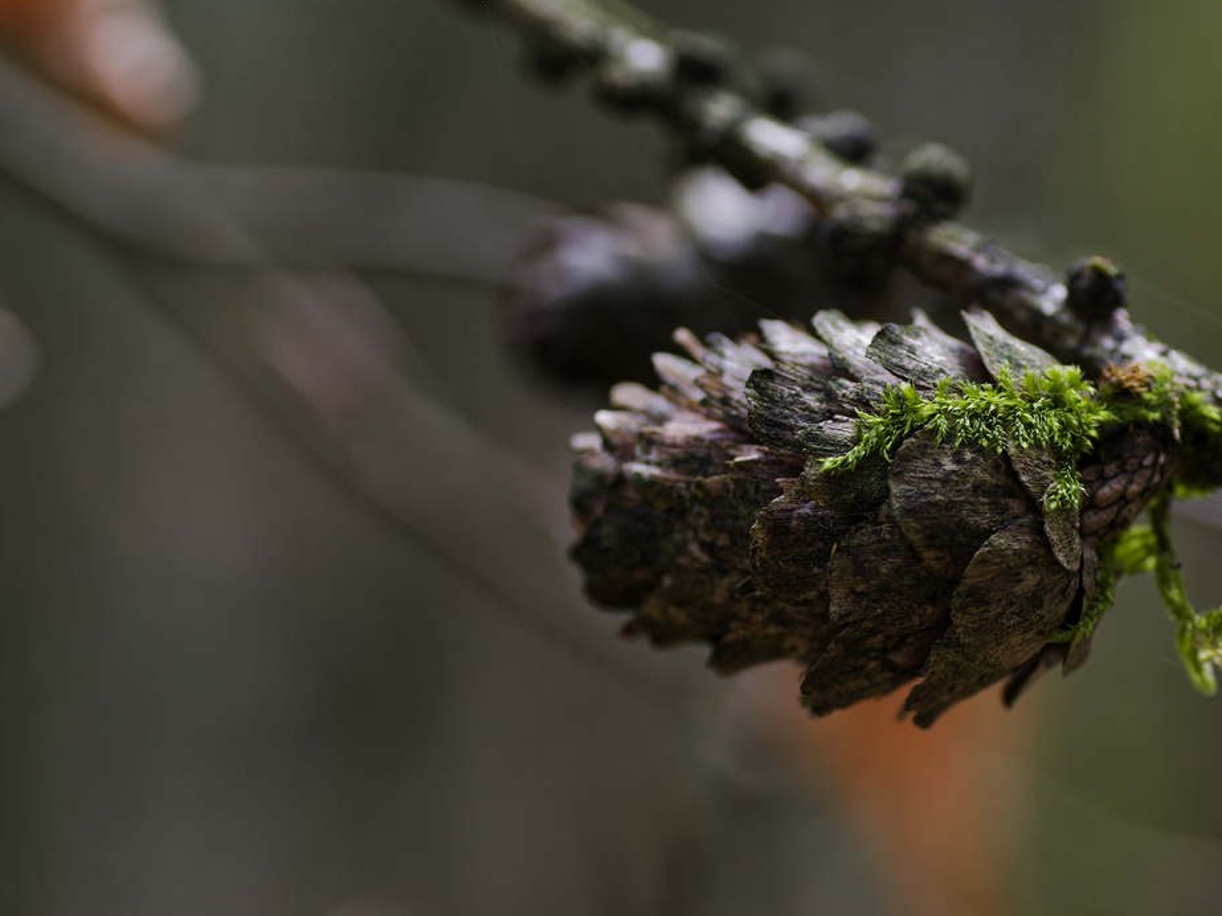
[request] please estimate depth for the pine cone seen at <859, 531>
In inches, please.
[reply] The pine cone seen at <859, 531> sits about 3.5 inches away.
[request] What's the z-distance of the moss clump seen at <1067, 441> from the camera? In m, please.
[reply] Somewhere near 0.090 meters.
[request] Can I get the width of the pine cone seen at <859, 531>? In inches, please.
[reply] That'd be about 0.9 inches.
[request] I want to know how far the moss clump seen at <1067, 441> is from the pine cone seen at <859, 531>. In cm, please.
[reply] ~1.3 centimeters
